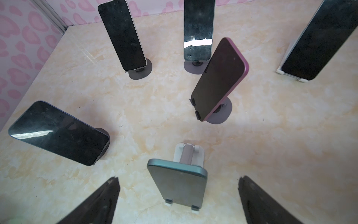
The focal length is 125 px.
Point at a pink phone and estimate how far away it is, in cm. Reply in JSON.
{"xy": [220, 77], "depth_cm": 20.7}
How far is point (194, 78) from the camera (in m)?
0.367
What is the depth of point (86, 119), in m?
0.371
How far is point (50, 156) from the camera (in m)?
0.342
